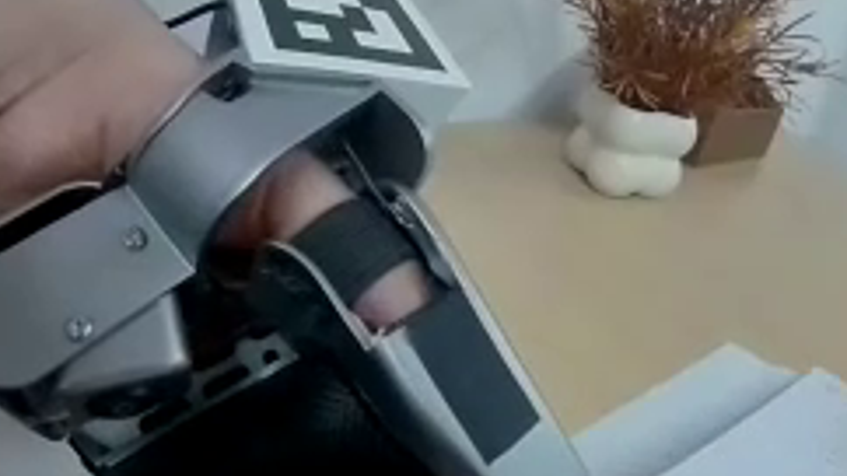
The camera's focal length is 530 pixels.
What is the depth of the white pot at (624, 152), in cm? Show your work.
True span ≈ 7.4 cm
Edges: (612, 193), (640, 110)
Span in the image = √((640 - 612)² + (193 - 110)²) = 88 px
Depth = focal length · true span / span in the image = 530 · 7.4 / 88 = 44.6 cm
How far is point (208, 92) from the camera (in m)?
0.103
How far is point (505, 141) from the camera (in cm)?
52.9
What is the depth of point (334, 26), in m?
0.135
